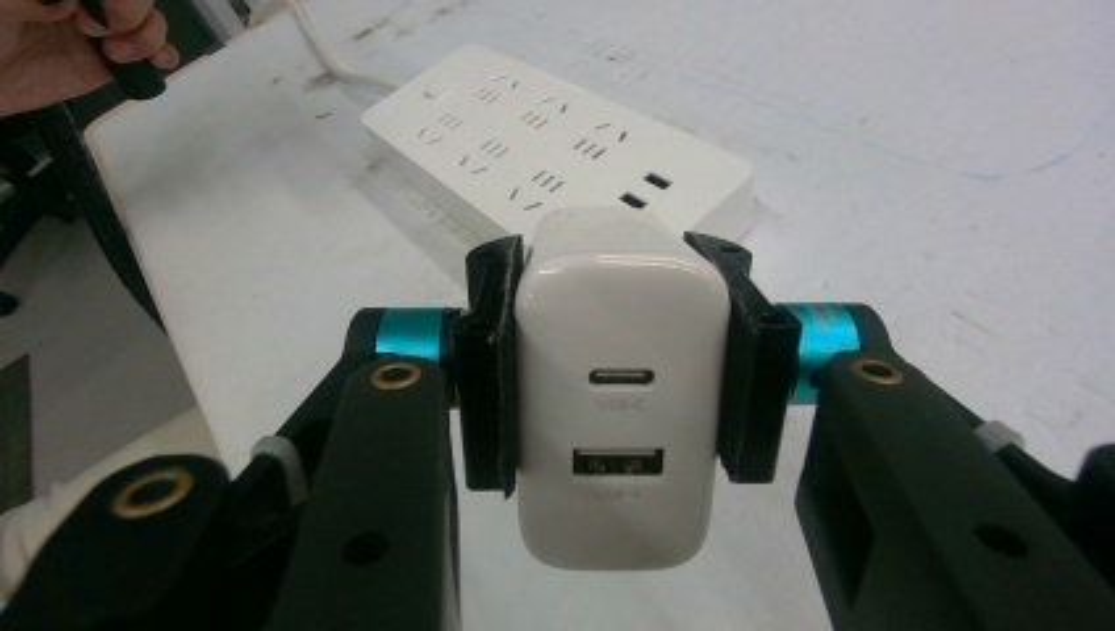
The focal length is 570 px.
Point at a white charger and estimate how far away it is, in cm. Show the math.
Location: (619, 400)
Endpoints: (521, 384), (718, 393)
Size in pixels = sqrt((718 - 521)**2 + (393 - 384)**2) = 197 px
Actual size ~ 3.2 cm
Depth = focal length * actual size / size in pixels = 570 * 3.2 / 197 = 9.3 cm
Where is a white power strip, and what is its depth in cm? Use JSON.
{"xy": [553, 140], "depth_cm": 26.9}
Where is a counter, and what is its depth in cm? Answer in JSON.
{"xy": [919, 159], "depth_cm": 24.4}
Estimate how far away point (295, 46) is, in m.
0.498
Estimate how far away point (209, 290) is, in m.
0.319
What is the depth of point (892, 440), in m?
0.064
